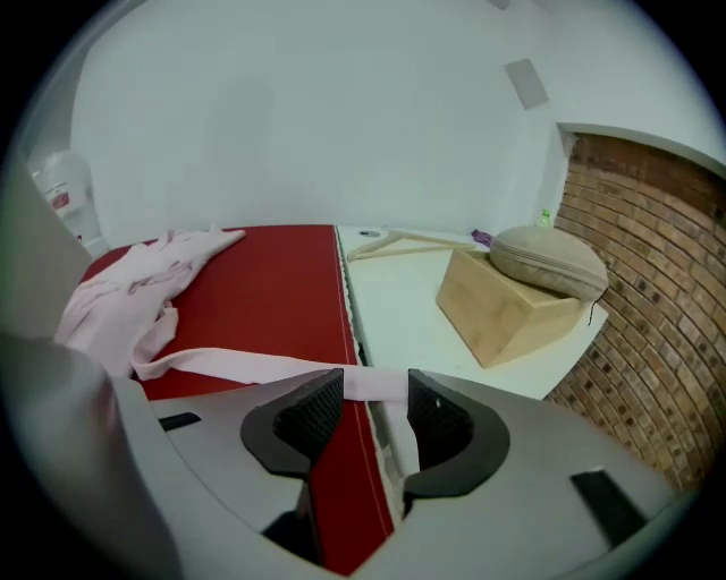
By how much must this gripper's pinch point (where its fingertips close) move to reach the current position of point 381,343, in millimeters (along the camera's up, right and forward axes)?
(-3, 18, 62)

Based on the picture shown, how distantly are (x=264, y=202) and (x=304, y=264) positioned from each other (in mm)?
378

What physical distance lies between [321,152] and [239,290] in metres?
0.486

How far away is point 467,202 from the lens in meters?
0.620

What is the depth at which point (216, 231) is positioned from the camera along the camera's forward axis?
400 millimetres

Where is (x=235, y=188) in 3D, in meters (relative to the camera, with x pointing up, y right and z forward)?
(0.328, -0.444, 0.427)

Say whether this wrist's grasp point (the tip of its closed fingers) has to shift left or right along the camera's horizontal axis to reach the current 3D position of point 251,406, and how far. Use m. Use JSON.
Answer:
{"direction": "left", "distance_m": 0.044}

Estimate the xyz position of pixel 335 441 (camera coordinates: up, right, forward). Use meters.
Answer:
(-0.103, -0.024, 0.091)

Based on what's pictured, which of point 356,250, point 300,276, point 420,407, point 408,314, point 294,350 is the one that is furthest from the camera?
point 356,250

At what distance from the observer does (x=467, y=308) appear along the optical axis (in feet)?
0.554

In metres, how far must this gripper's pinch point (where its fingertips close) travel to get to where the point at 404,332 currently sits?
0.090

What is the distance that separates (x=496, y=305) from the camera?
0.134 metres

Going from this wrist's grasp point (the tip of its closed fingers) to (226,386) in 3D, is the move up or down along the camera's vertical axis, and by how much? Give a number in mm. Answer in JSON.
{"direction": "down", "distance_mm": 28}

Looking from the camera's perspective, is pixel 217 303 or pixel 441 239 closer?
pixel 217 303

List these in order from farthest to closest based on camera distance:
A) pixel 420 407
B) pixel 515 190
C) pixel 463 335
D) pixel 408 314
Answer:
pixel 515 190, pixel 408 314, pixel 463 335, pixel 420 407

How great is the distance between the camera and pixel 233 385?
4.16 inches

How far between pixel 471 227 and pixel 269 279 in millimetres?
796

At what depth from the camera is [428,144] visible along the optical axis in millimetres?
479

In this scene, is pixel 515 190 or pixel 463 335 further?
pixel 515 190

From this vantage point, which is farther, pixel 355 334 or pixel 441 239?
pixel 441 239

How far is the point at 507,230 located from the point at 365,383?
0.222 metres

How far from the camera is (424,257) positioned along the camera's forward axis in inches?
15.01

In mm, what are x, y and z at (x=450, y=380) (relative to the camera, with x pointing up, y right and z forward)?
(-53, 46, 87)

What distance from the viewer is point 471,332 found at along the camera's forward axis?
16.2 cm

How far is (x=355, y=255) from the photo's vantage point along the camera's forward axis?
33.4 cm

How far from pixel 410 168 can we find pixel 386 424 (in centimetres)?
67.4
